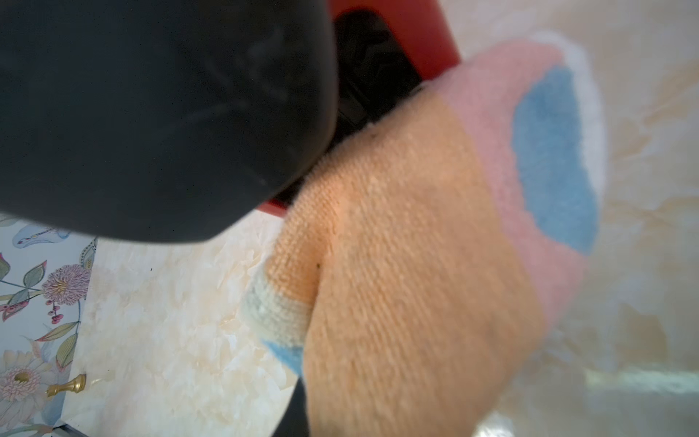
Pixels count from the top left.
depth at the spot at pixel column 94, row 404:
42.1 cm
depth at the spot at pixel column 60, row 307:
58.6 cm
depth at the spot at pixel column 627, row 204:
11.2 cm
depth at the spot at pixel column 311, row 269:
6.4 cm
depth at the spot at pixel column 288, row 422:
6.1 cm
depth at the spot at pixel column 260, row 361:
22.2 cm
